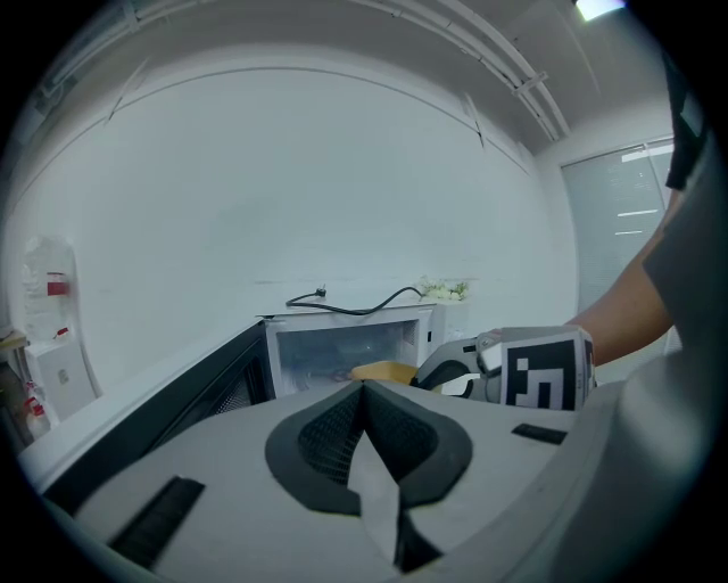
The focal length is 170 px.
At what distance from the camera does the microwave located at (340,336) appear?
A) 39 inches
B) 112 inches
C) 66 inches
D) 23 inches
D) 23 inches
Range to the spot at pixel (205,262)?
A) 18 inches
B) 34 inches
A) 18 inches
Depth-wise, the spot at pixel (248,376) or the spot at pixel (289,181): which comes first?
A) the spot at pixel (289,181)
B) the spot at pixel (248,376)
B) the spot at pixel (248,376)
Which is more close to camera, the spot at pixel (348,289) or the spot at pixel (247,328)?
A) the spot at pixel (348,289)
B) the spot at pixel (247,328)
B) the spot at pixel (247,328)
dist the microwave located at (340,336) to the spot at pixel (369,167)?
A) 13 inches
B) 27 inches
B) 27 inches
